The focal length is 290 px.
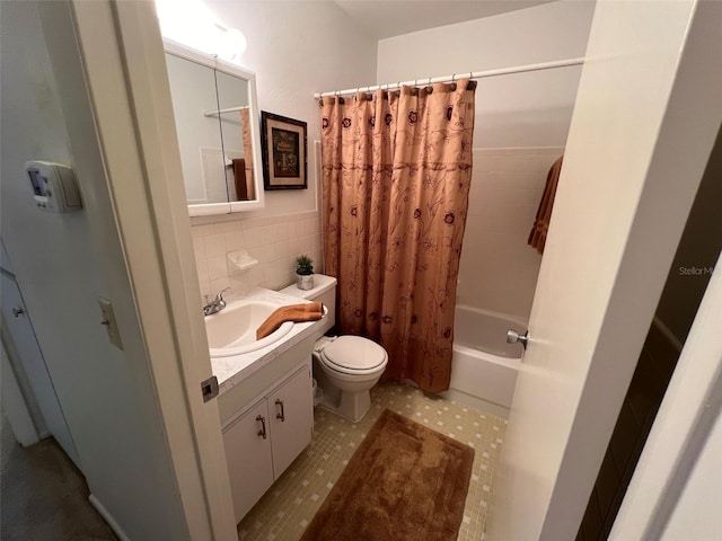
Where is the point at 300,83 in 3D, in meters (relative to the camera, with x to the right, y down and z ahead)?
(-0.34, -1.06, 1.64)

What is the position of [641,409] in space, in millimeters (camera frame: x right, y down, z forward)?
(507, 252, 524)

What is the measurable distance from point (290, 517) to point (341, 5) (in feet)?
8.98

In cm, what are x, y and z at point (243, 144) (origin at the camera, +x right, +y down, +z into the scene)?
(-57, -61, 139)

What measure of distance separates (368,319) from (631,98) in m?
1.72

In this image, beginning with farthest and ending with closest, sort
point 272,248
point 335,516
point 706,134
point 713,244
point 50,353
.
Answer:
point 272,248, point 335,516, point 50,353, point 713,244, point 706,134

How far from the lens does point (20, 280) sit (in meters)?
0.93

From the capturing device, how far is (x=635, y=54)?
38 cm

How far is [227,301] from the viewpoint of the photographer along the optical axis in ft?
4.65

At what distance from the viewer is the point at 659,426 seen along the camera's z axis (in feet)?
1.01

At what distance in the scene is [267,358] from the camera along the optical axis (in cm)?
102

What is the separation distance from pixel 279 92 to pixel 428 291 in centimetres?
138

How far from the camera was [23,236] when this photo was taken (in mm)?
799

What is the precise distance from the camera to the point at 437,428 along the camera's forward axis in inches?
67.6

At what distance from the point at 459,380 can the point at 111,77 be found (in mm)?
2016

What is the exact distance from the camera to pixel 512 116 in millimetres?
2008

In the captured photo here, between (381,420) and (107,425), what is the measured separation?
1331 millimetres

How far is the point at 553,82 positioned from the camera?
73.4 inches

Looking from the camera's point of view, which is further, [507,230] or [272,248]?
[507,230]

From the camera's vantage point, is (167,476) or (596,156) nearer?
(596,156)

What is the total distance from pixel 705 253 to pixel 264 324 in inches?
50.1

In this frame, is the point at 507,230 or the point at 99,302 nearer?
the point at 99,302

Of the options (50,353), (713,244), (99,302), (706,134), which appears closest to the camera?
(706,134)
